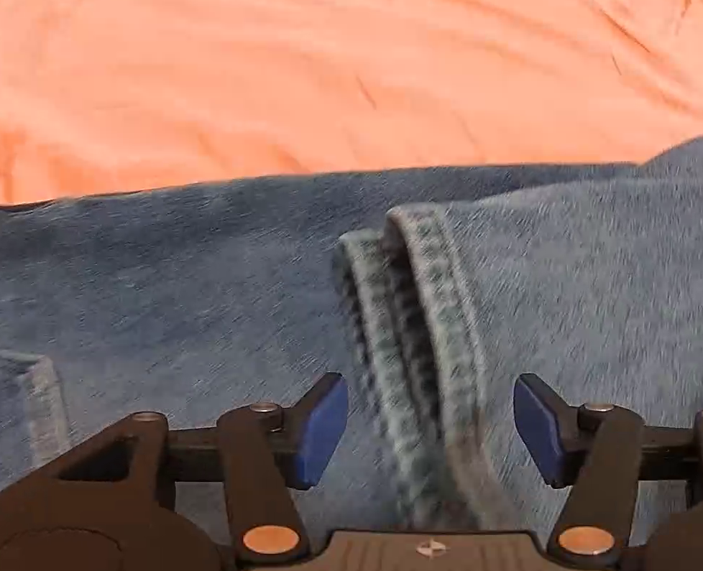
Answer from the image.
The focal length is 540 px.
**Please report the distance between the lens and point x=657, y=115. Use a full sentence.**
In camera coordinates, point x=657, y=115 has a depth of 32.2 cm.

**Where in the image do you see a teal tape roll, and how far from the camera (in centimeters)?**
The camera can't see the teal tape roll from here.

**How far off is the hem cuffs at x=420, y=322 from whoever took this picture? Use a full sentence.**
In camera coordinates, the hem cuffs at x=420, y=322 has a depth of 20.0 cm.

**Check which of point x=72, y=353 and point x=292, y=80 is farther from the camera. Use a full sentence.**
In terms of distance to the camera, between point x=72, y=353 and point x=292, y=80 the larger belongs to point x=292, y=80.

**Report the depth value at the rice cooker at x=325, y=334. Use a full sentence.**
I can't spot any rice cooker.

